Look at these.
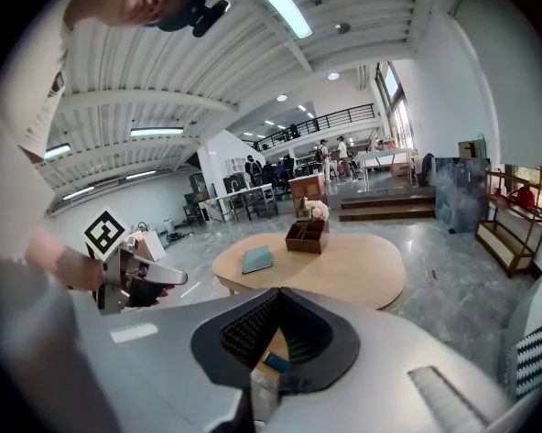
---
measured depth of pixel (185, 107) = 221 cm
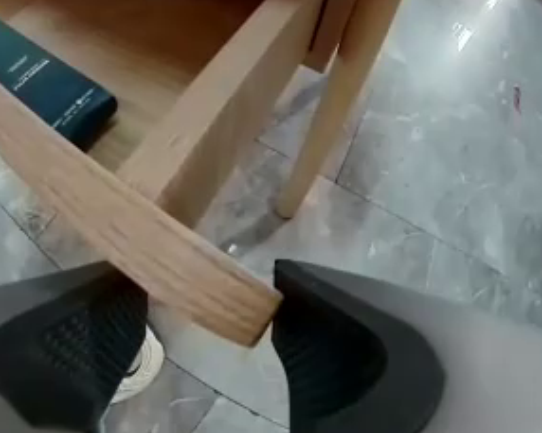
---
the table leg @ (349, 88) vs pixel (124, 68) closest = pixel (124, 68)
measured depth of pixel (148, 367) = 39 cm
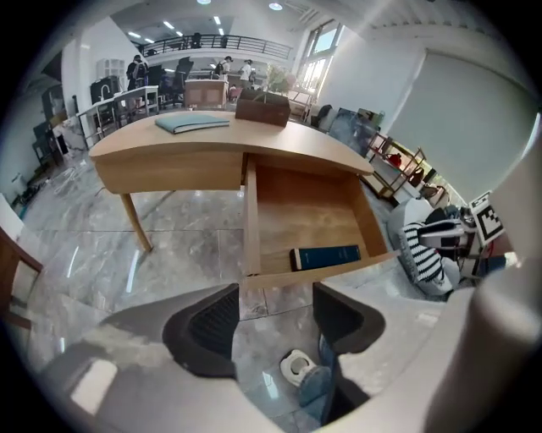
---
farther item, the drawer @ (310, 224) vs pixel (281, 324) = pixel (281, 324)
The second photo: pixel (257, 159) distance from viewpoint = 52 cm
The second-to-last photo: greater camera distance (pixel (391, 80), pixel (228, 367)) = pixel (391, 80)
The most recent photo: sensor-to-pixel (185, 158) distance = 21 cm
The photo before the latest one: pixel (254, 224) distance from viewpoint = 49 cm
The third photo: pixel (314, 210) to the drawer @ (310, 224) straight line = 5 cm
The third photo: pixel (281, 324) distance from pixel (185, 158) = 57 cm
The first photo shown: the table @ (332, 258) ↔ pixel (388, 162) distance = 305 cm
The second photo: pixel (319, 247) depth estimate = 50 cm
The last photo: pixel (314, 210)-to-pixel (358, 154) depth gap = 13 cm
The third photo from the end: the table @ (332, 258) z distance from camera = 54 cm
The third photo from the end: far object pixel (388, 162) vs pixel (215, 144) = pixel (215, 144)
